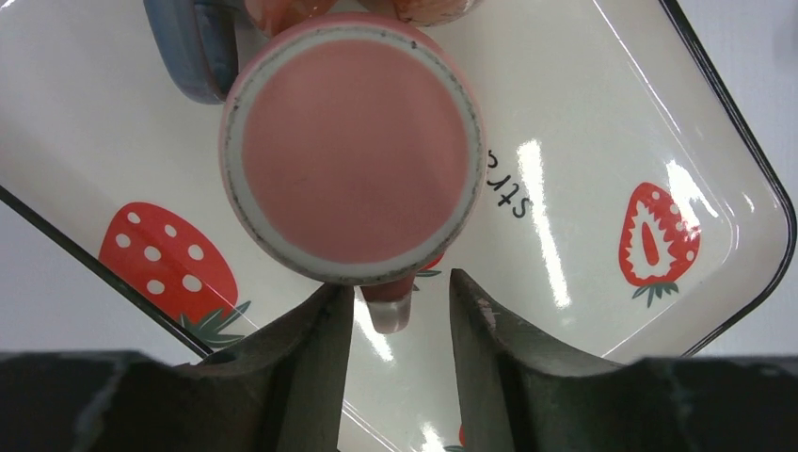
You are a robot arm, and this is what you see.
Operator: How wide does the hand have to open to take the pink mug @ (353, 151)?
1) 414 mm
2) 57 mm
3) 214 mm
4) 111 mm
Robot: 2
Operator: Could you estimate how far the strawberry-printed tray @ (627, 240) is from the camera?
1) 213 mm
2) 103 mm
3) 71 mm
4) 148 mm
Robot: 1
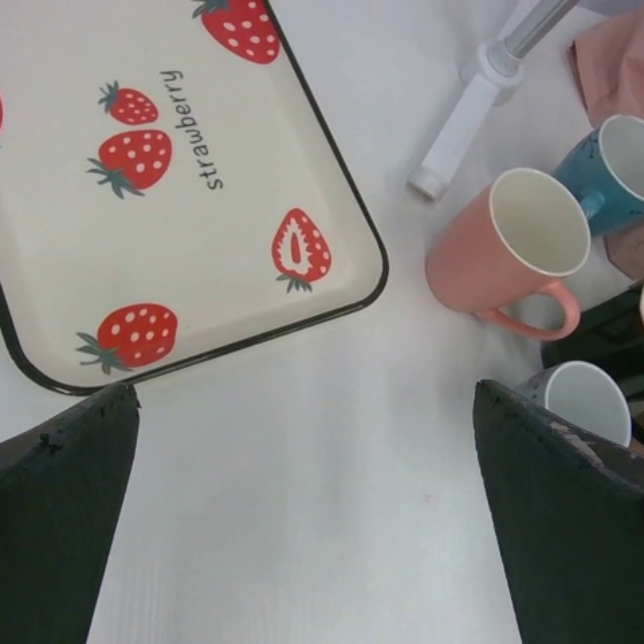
Operator: How wide does the hand have to open to take the glossy ceramic pink mug @ (478, 285)?
1) 90 mm
2) 187 mm
Robot: 1
Operator: Could you estimate how far the strawberry tray @ (177, 240) is from the camera?
1) 812 mm
2) 1645 mm
3) 401 mm
Robot: 3
